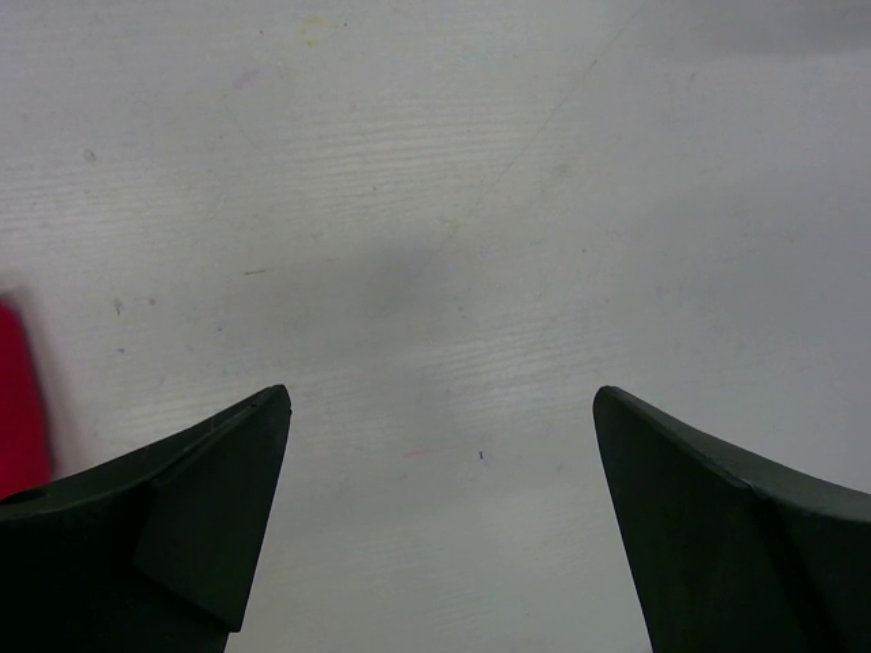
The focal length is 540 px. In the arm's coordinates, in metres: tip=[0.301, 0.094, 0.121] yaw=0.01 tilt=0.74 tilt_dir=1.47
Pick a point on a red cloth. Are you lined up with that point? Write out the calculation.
Red cloth: at (25, 468)
Where the gripper would land, going straight down: (421, 340)
Gap right in the picture ≈ -0.178 m
Gap up in the picture ≈ -0.052 m
Picture right, in the arm's axes = (cos(yaw), sin(yaw)) = (cos(0.01), sin(0.01)) = (1.000, 0.010)
Picture up, in the arm's axes = (-sin(yaw), cos(yaw)) = (-0.010, 1.000)
Move = gap right × picture right + gap up × picture up = -0.178 × (1.000, 0.010) + (-0.052) × (-0.010, 1.000) = (-0.177, -0.054) m
New position = tip + move = (0.301, 0.094) + (-0.177, -0.054) = (0.124, 0.040) m
Distance to move = √((-0.177)² + (-0.054)²) = 0.185 m
Lined up (within 0.02 m)? 0.185 ≥ 0.02, so no
